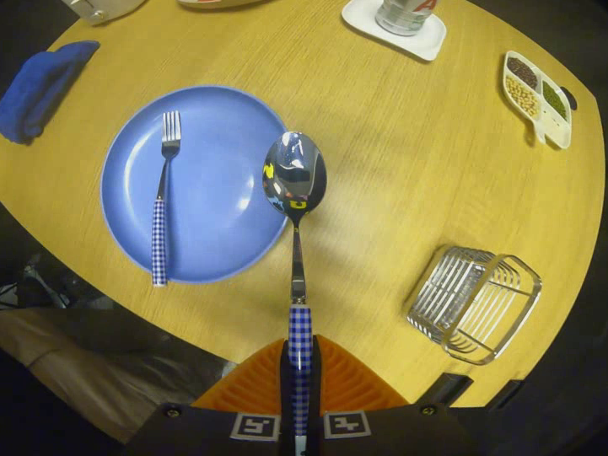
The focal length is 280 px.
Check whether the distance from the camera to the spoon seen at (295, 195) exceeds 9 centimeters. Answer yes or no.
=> Yes.
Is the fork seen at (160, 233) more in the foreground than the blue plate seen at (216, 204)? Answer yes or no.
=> Yes.
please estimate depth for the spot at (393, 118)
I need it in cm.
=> 27.1 centimeters.
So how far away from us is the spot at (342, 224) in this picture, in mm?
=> 270 millimeters.
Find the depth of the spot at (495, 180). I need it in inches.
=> 10.9 inches.
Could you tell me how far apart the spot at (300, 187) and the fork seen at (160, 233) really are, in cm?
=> 14.7 centimeters.
